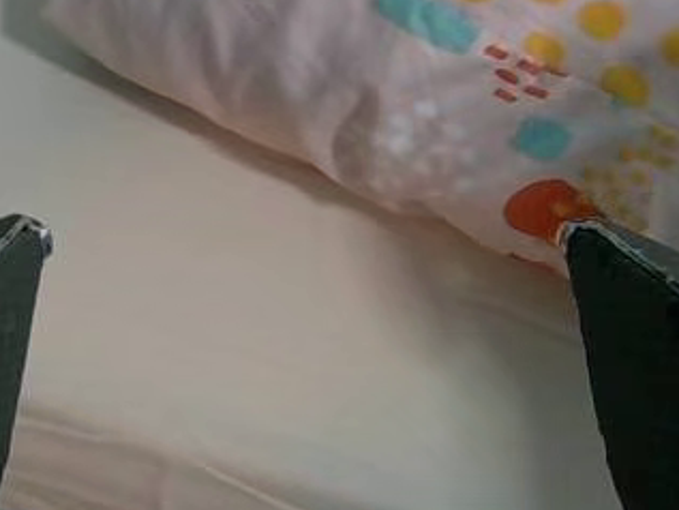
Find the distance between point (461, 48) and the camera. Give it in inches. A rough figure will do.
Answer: Estimated at 11 inches.
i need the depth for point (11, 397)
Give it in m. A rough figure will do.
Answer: Close to 0.10 meters.
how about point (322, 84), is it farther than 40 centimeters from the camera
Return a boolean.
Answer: false
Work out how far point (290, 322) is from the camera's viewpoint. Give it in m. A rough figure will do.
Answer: 0.35 meters from the camera.
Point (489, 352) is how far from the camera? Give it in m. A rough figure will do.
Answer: Point (489, 352) sits about 0.37 meters away.
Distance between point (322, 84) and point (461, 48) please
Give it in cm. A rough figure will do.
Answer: Just about 5 centimeters.
